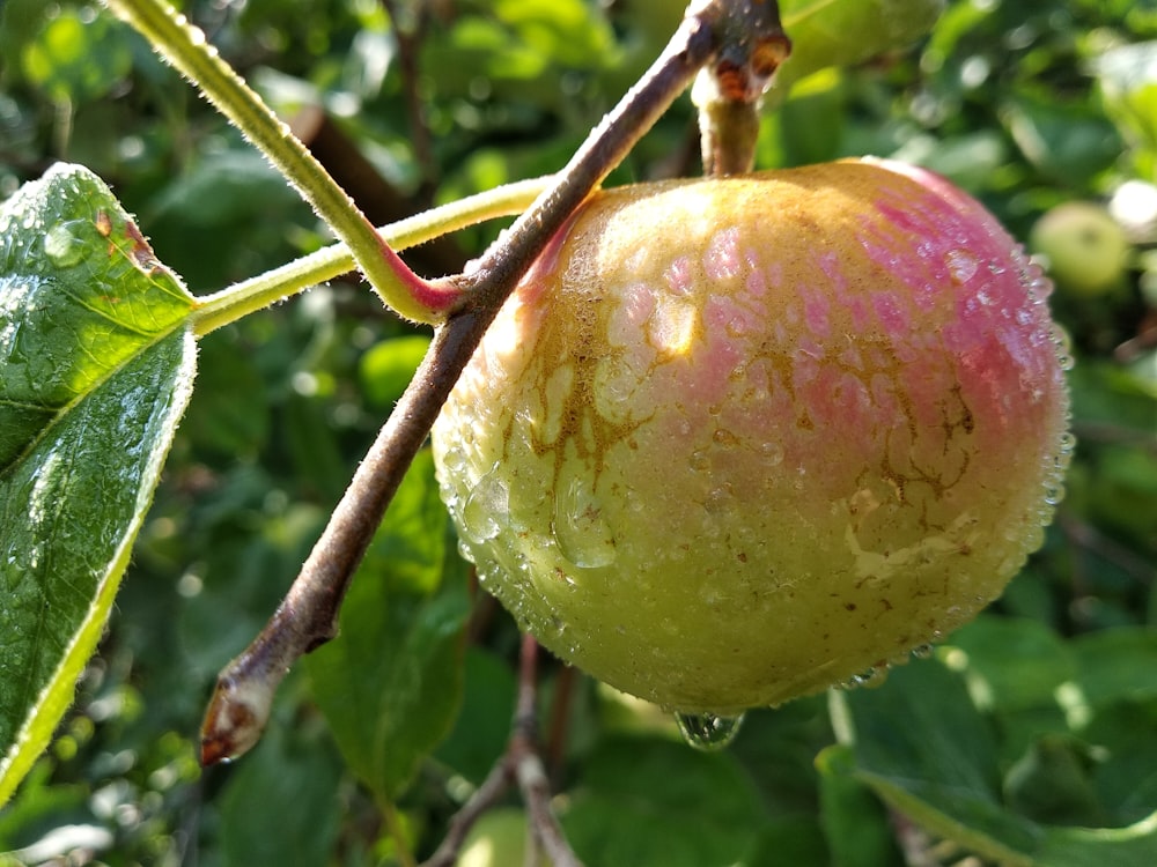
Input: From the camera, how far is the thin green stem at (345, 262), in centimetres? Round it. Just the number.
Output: 16
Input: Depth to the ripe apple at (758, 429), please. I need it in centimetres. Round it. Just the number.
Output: 15
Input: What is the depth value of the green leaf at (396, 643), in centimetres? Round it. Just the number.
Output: 22
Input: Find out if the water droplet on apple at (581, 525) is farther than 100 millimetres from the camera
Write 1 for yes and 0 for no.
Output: 1
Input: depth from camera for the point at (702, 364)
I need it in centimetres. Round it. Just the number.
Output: 15
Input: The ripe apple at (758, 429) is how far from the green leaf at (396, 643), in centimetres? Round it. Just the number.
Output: 9
